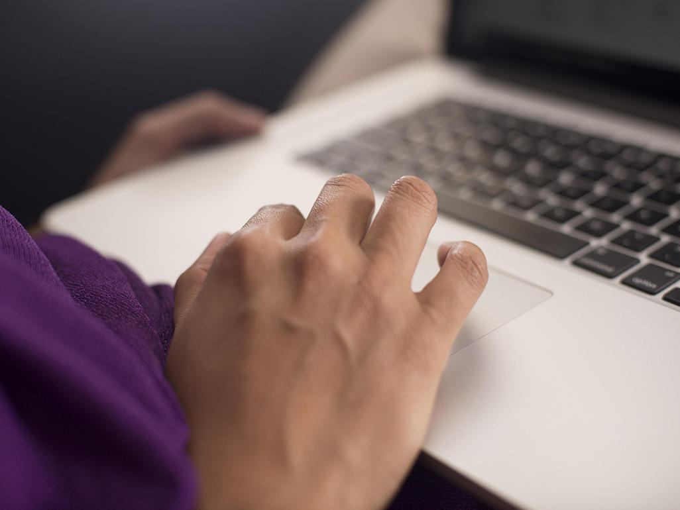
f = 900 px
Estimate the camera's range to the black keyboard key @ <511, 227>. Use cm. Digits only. 35
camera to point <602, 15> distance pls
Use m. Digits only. 0.45
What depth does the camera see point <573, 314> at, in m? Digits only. 0.31
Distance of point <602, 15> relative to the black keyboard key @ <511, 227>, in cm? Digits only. 16
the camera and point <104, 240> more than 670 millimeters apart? no
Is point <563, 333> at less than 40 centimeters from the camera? yes
